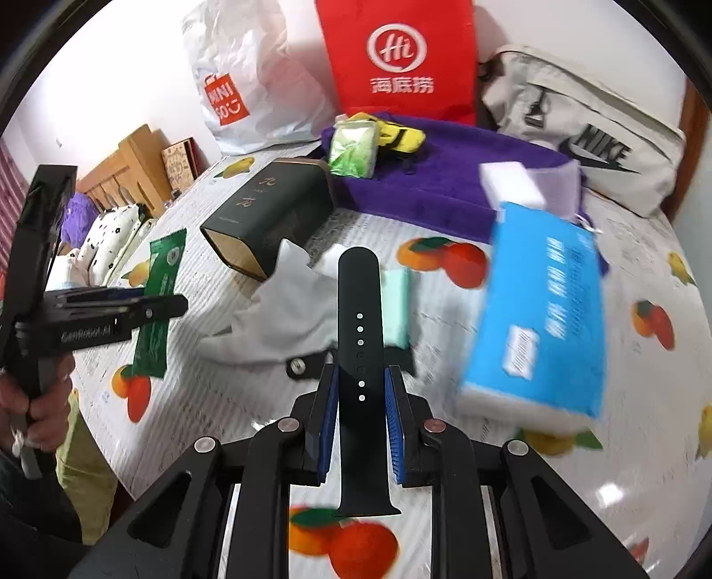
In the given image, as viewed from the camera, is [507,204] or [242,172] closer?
[507,204]

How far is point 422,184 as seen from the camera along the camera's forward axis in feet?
0.96

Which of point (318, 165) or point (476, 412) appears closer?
point (476, 412)

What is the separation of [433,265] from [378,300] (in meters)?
0.12

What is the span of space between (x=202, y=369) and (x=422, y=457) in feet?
0.68

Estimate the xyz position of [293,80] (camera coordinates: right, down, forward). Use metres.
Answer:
(-0.109, -0.356, 0.322)

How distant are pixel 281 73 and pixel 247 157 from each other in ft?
0.57

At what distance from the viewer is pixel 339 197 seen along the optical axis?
281mm

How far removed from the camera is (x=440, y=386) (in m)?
0.17

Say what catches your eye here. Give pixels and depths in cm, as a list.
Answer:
- packets (154, 343): 16.3 cm
- white cloth (285, 312): 20.2 cm
- mint-green cloth (396, 307): 20.8 cm
- yellow toy (401, 136): 32.1 cm
- blue tissue pack (543, 321): 12.6 cm
- black watch strap (359, 352): 11.9 cm

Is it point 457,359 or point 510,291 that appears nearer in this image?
point 510,291

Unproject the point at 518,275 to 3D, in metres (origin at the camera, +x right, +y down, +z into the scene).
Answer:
(0.095, -0.017, 0.146)

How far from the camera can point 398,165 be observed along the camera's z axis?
1.050 feet

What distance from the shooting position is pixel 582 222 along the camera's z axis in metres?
0.18

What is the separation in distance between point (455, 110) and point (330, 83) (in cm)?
22.8

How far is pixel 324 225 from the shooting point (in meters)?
0.28

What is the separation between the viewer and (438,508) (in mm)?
49

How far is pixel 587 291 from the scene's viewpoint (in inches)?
5.15
